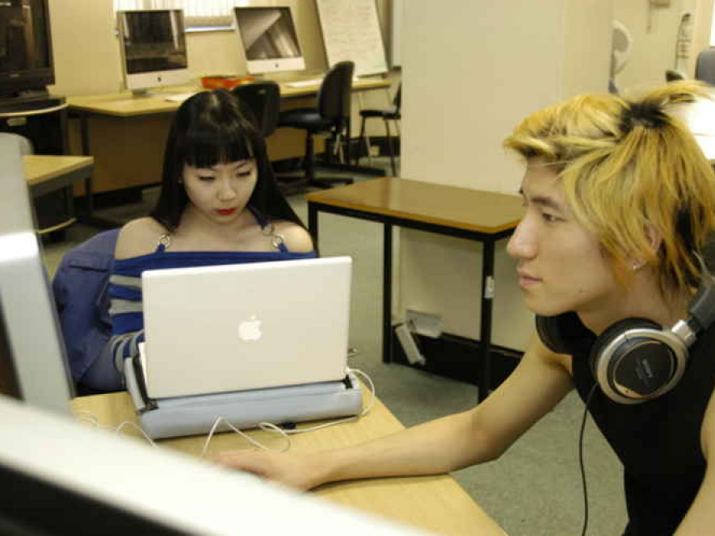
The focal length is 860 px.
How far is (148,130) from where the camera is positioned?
5.52 meters

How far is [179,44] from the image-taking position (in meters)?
5.44

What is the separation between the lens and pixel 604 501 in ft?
7.63

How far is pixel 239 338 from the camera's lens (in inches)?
48.2

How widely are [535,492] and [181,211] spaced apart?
4.05 ft

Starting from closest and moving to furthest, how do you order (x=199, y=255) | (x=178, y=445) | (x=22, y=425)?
1. (x=22, y=425)
2. (x=178, y=445)
3. (x=199, y=255)

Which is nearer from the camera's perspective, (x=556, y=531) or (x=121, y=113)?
(x=556, y=531)

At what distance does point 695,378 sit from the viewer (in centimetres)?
100

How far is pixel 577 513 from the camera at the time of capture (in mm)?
2265

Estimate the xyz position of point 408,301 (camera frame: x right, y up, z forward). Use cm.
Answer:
(20, -13, 331)

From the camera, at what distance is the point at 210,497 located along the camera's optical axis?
0.24 meters

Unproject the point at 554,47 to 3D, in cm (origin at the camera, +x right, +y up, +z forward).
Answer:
(62, 69, 270)

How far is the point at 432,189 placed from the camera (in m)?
3.02

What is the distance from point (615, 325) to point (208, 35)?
5678mm

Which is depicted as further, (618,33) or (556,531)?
(618,33)

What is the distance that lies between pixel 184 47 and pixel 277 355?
461 cm

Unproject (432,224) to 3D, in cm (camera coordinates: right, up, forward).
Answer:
(23, 13, 260)

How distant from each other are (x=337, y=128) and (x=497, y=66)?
324cm

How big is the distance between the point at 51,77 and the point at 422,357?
284cm

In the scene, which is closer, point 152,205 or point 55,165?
point 55,165

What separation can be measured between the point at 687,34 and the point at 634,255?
725cm

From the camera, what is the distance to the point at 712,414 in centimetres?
94

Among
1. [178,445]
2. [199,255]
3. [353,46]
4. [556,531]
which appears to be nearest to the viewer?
[178,445]
